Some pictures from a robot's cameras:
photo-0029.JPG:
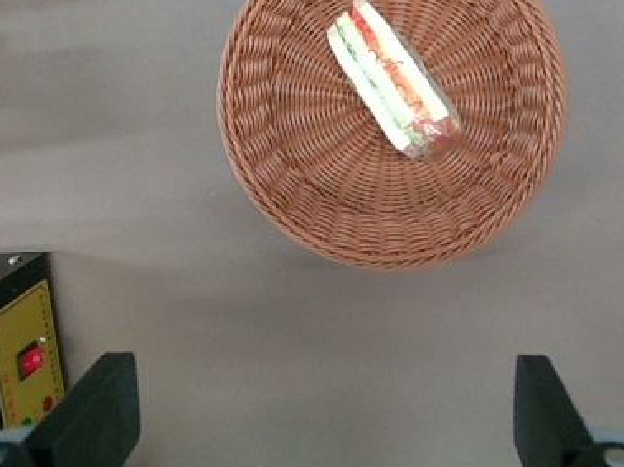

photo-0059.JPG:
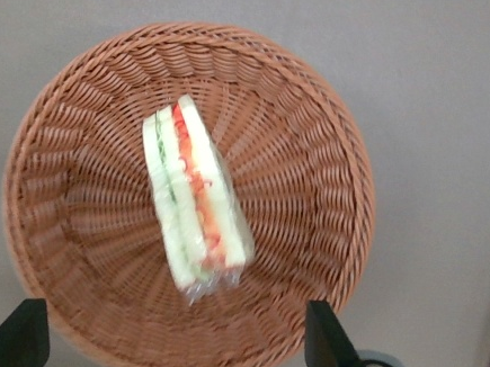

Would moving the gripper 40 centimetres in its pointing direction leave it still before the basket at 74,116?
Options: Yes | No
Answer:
No
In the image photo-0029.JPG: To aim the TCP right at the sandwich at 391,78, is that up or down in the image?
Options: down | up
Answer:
up
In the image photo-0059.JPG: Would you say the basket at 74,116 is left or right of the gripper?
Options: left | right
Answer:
left
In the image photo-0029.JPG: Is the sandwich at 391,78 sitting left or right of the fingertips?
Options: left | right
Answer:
right
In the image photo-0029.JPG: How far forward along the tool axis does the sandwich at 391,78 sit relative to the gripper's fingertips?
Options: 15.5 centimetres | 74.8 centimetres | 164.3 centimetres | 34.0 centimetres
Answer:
34.0 centimetres
